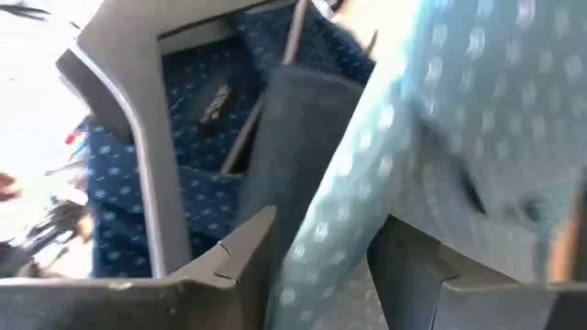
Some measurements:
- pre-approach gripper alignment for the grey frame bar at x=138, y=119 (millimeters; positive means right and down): (-102, -23)
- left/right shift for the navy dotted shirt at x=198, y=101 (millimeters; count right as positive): -92
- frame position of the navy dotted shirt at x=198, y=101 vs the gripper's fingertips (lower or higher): higher
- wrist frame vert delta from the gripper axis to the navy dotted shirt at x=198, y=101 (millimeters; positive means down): -23
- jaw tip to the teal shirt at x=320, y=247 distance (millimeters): 32
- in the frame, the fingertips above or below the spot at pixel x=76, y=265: above
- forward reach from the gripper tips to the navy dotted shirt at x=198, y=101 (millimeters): 157
